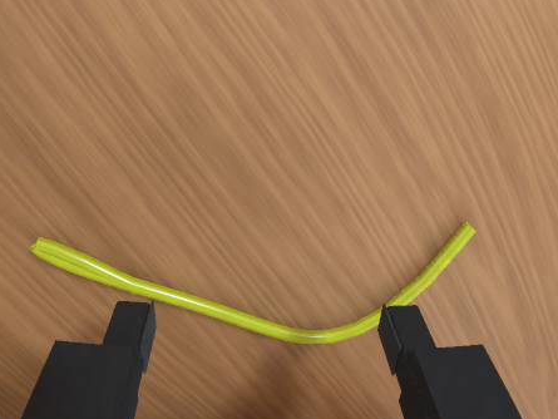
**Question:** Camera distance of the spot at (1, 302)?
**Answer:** about 213 millimeters

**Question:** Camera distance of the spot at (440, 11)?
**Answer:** about 177 millimeters

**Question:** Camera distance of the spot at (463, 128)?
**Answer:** about 198 millimeters

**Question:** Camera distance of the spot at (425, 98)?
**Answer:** about 191 millimeters

